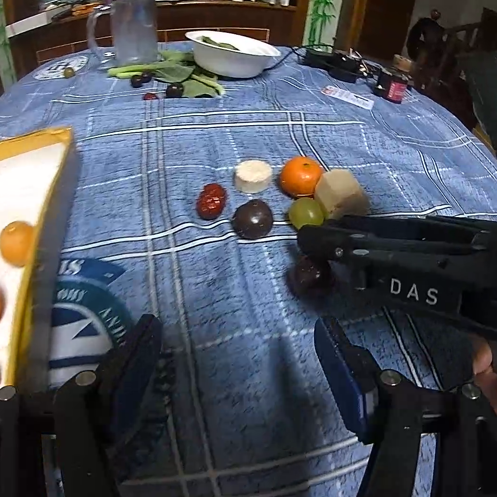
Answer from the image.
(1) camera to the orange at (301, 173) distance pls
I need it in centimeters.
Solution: That's 21.6 centimeters.
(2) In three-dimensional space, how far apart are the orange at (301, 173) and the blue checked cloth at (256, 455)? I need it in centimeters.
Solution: Just about 19.0 centimeters.
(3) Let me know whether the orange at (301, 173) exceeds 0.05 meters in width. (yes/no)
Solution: no
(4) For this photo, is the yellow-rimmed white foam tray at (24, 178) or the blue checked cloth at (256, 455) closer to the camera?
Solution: The blue checked cloth is in front.
